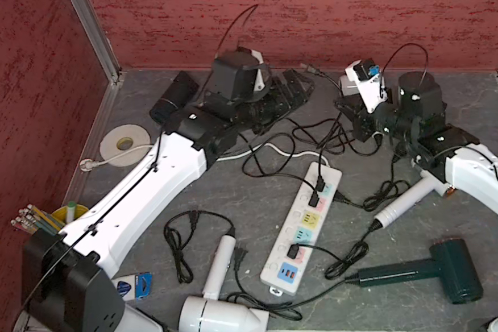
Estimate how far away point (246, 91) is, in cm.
60.4
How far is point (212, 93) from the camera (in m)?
0.591
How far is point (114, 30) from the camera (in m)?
1.158
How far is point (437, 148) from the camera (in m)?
0.618
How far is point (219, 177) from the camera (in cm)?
100.4
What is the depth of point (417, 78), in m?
0.666
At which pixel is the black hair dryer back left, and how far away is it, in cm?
(167, 108), 107.4 cm
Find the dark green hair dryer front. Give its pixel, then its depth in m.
(450, 258), 0.835 m
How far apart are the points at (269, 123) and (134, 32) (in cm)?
65.8
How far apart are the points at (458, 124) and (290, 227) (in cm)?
55.4
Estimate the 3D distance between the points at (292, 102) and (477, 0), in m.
0.677
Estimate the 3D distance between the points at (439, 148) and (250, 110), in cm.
29.3
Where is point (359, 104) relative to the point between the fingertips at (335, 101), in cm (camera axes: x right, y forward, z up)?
3.5, -8.3, -0.8
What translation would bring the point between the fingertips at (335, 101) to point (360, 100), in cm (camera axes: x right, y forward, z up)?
3.5, -9.3, -0.1
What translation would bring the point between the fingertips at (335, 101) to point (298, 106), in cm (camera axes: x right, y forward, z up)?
-7.7, -14.6, -1.1
